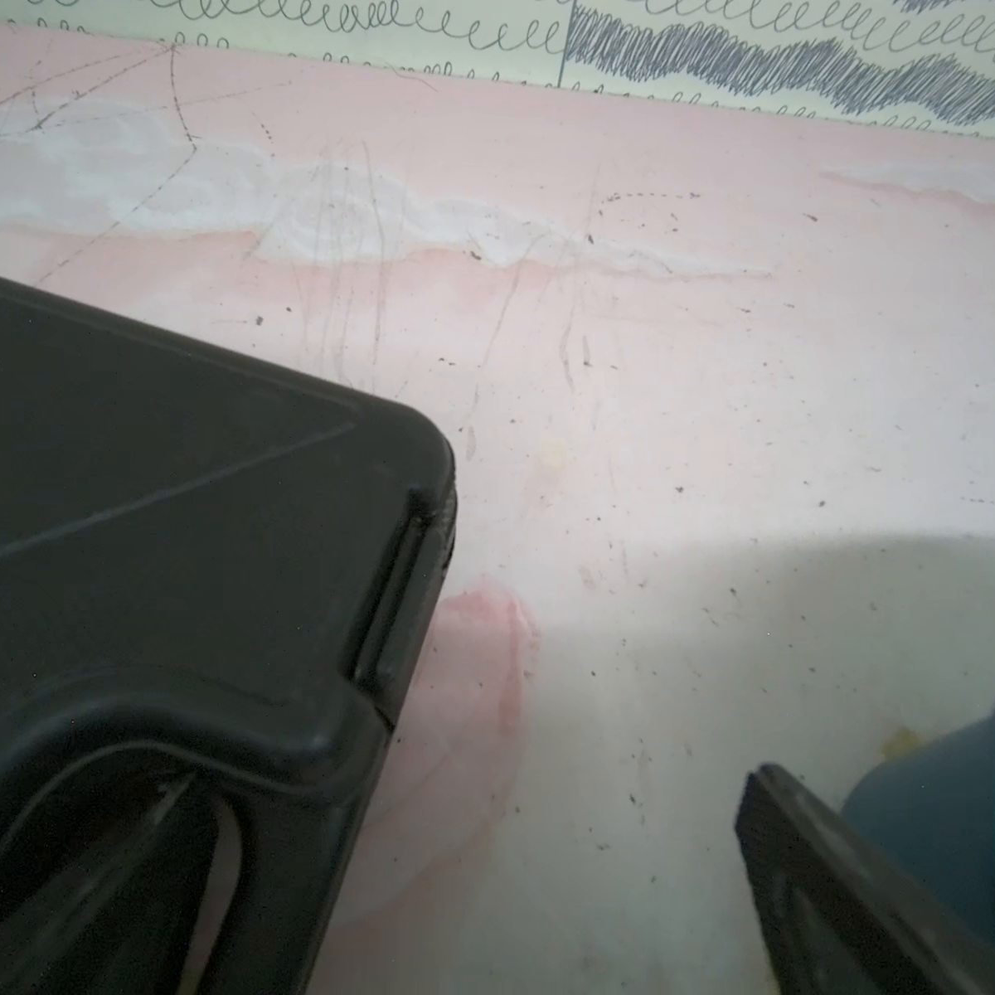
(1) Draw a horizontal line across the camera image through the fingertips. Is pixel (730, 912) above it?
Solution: No.
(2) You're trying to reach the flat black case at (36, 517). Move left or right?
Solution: From what I can see, left.
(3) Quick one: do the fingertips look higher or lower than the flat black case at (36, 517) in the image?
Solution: In the image, the fingertips appear lower than the flat black case at (36, 517).
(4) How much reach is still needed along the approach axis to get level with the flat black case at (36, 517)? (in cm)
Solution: 2.0 cm in the pointing direction.
